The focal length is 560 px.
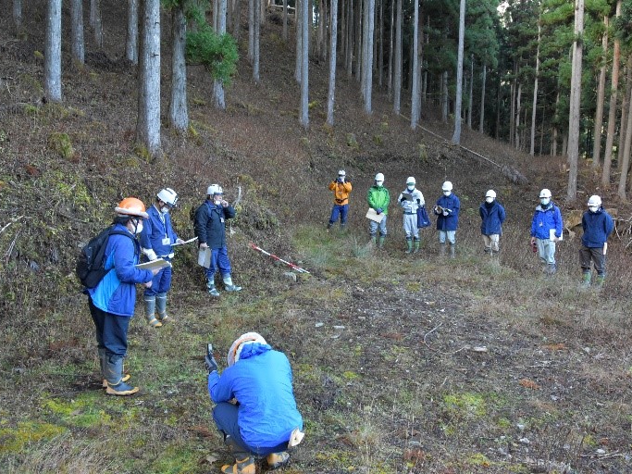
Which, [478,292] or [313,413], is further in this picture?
[478,292]

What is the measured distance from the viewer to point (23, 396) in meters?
5.44

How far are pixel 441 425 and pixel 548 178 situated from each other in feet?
85.1

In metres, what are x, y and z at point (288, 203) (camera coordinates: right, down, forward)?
(-0.80, -0.97, 16.17)

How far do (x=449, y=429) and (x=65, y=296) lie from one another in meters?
5.37

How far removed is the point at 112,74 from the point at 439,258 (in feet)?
40.3

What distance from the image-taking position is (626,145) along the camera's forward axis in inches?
887

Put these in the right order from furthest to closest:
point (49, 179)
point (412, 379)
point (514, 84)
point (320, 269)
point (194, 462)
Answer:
1. point (514, 84)
2. point (320, 269)
3. point (49, 179)
4. point (412, 379)
5. point (194, 462)

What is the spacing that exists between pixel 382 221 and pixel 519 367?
7.22 m

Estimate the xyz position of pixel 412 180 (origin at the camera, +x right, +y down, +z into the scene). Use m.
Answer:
(2.35, -1.37, 13.65)

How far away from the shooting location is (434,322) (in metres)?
8.71

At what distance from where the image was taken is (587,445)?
17.2ft

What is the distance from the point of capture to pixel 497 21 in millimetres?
50576

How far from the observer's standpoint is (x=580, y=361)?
7.34 meters

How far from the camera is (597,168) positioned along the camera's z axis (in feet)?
98.1

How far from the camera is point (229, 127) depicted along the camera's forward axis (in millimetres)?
19835

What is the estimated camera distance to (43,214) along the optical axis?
8.29m

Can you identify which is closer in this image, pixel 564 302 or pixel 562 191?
pixel 564 302

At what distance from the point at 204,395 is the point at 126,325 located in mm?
1078

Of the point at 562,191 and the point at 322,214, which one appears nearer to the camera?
the point at 322,214

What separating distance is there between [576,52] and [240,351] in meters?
20.0

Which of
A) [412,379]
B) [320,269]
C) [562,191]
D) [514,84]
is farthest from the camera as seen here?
[514,84]

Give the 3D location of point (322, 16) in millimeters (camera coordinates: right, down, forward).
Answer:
(460, -15445, 39185)
